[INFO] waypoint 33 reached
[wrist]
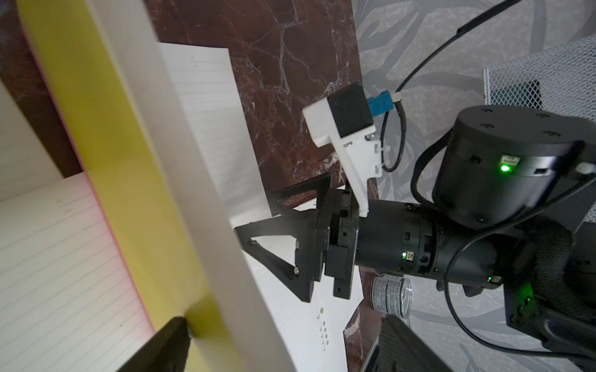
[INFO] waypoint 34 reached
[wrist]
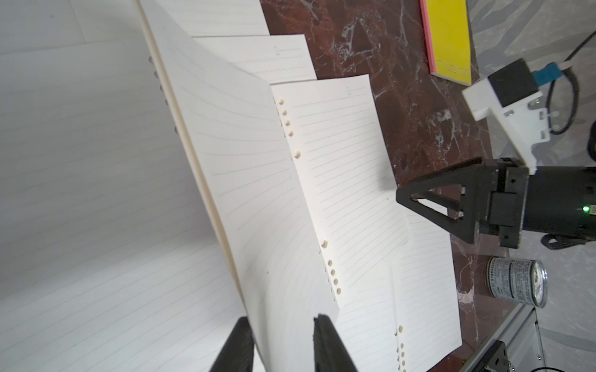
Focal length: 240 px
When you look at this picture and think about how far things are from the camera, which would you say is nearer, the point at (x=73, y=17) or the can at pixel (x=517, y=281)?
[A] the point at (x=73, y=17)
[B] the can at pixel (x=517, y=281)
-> A
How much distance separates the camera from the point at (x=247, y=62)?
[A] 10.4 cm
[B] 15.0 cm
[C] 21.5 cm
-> C
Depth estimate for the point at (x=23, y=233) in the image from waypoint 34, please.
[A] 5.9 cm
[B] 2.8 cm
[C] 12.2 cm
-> C
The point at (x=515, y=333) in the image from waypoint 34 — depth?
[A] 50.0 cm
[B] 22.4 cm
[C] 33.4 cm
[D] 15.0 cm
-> A
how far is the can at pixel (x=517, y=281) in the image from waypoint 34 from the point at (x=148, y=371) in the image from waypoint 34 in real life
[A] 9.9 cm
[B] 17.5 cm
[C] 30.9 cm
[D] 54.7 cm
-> D
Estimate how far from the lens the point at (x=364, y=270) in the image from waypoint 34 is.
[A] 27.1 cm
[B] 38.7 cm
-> A
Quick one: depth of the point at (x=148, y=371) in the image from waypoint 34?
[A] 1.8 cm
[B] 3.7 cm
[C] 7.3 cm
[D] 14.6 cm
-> D
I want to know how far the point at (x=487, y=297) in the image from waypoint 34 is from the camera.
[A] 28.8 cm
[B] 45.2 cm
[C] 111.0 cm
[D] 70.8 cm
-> B
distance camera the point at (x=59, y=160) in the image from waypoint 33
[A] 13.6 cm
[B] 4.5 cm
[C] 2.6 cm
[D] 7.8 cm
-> A
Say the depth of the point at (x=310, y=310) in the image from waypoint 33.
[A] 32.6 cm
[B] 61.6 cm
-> A
